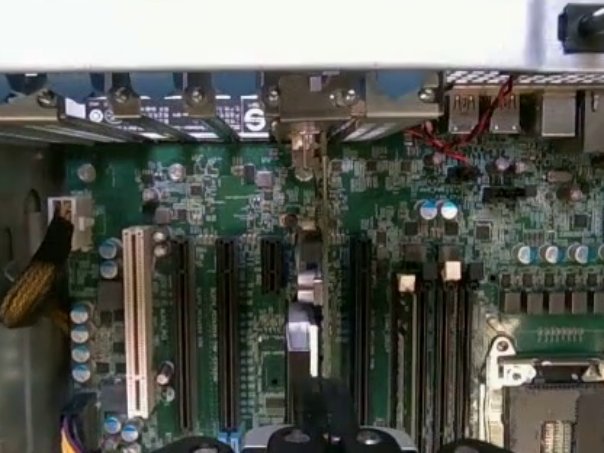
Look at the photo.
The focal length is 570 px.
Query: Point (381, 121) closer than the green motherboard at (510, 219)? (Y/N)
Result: Y.
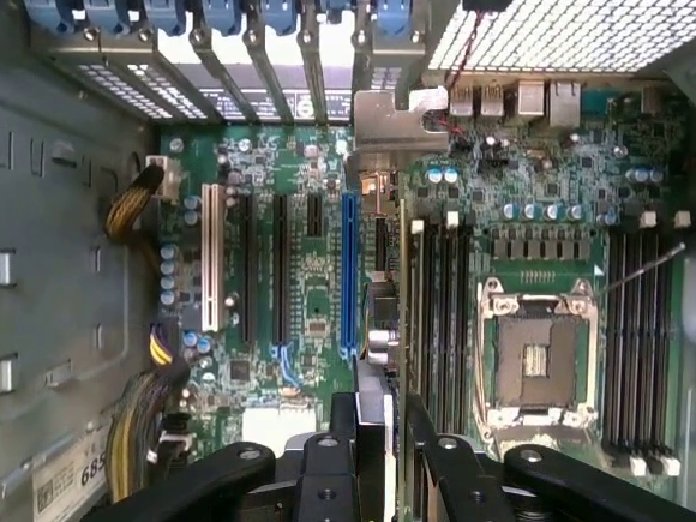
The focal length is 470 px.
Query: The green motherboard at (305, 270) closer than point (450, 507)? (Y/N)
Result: N.
